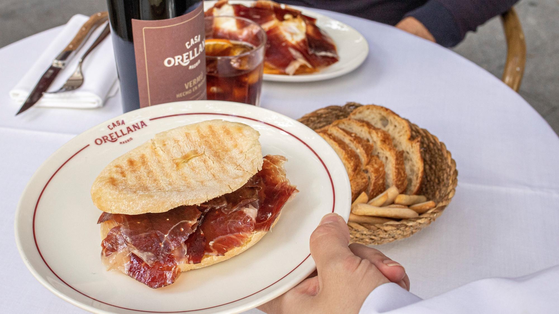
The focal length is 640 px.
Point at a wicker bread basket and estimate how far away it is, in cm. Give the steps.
Position in the image: (430, 184)
Edge pixels: (328, 107), (437, 217)
Span in the image = √((437 - 328)² + (217 - 107)²) = 155 px
Physical span ≈ 15.5 cm
Distance from the camera = focal length · physical span / span in the image = 640 · 15.5 / 155 = 64.0 cm
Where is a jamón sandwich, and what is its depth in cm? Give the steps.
Position in the image: (188, 200)
Edge pixels: (102, 239), (284, 157)
Span in the image = √((284 - 102)² + (239 - 157)²) = 200 px
Physical span ≈ 15.4 cm
Distance from the camera = focal length · physical span / span in the image = 640 · 15.4 / 200 = 49.3 cm
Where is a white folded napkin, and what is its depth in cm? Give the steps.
Position in the image: (90, 68)
Edge pixels: (11, 98), (113, 54)
Span in the image = √((113 - 11)² + (98 - 54)²) = 111 px
Physical span ≈ 13.2 cm
Distance from the camera = focal length · physical span / span in the image = 640 · 13.2 / 111 = 76.1 cm
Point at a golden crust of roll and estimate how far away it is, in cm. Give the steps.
Position in the image: (180, 168)
Edge pixels: (91, 196), (258, 143)
Span in the image = √((258 - 91)² + (196 - 143)²) = 175 px
Physical span ≈ 14.0 cm
Distance from the camera = focal length · physical span / span in the image = 640 · 14.0 / 175 = 51.2 cm
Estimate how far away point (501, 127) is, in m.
0.752
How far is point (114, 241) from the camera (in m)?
0.475
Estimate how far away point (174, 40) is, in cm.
57.3
